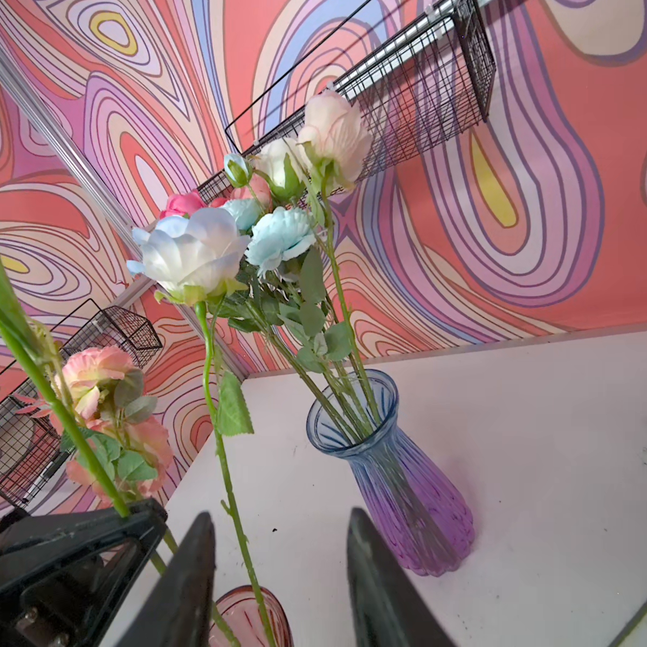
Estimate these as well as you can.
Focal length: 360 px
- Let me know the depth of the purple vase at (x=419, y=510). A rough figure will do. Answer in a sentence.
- The distance from the camera to the purple vase at (x=419, y=510) is 373 mm.
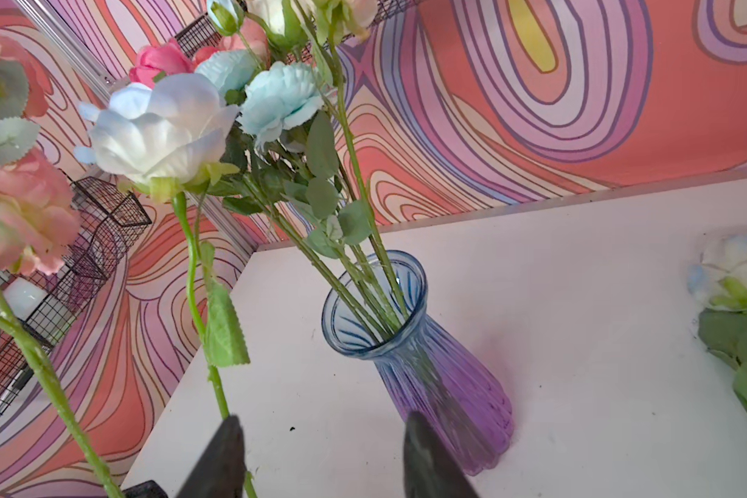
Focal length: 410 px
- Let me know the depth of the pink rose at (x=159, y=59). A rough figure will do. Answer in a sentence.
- The distance from the camera to the pink rose at (x=159, y=59) is 339 mm.
